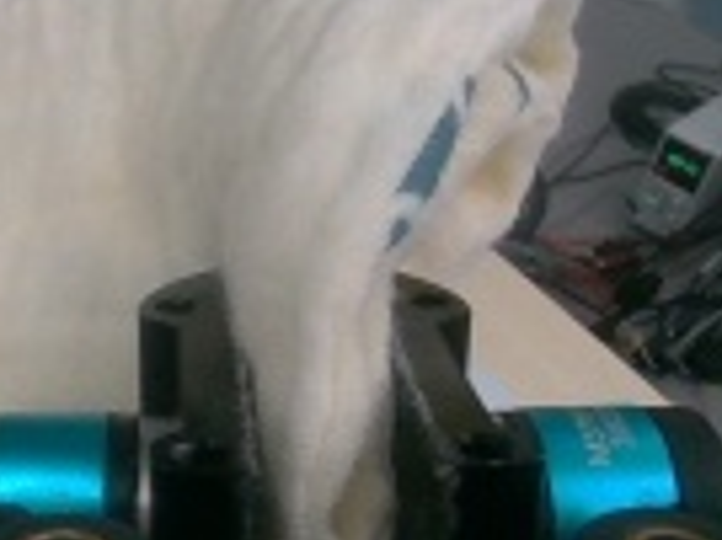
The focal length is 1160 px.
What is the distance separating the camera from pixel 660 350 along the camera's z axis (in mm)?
1490

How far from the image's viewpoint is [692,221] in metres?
1.650

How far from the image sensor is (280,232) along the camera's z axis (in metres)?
0.098

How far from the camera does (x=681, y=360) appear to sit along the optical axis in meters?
1.477

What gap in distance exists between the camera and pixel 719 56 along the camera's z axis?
2252 millimetres

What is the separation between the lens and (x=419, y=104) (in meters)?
0.103

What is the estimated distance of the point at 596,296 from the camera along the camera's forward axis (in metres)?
1.565
